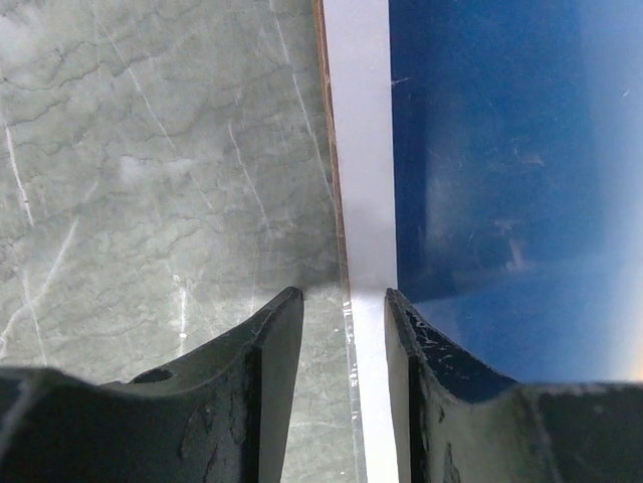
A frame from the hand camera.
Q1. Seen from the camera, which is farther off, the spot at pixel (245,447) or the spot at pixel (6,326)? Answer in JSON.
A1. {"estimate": "spot at pixel (6,326)"}

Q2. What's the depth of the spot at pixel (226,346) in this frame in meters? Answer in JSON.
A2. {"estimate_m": 0.094}

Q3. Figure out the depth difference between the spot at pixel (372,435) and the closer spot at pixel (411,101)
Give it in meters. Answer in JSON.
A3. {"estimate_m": 0.064}

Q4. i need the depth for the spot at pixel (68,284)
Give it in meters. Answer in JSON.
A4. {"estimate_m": 0.159}

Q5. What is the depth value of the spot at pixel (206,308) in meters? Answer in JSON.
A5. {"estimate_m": 0.160}

